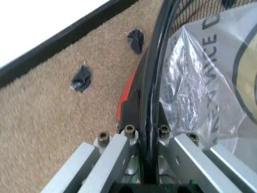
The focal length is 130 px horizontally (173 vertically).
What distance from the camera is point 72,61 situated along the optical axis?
0.370 meters

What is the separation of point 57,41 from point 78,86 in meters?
0.099

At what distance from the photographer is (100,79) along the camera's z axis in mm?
376

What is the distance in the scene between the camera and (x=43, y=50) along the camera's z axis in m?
0.327

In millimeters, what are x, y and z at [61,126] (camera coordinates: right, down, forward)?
(-175, 58, 349)

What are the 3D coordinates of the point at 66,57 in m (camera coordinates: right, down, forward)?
(-0.173, -0.085, 0.368)

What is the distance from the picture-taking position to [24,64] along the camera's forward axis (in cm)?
32.4

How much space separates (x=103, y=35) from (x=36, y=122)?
0.256 metres

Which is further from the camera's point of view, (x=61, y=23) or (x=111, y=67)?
(x=111, y=67)

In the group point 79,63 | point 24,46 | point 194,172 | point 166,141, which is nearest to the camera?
point 194,172

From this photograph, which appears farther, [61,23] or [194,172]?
[61,23]

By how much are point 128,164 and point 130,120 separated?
0.97 inches

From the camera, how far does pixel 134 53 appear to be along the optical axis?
15.58 inches

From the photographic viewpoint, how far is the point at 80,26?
1.122ft

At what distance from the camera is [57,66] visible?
0.363 metres

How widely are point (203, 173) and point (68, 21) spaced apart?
34.7cm

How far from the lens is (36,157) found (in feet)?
1.093
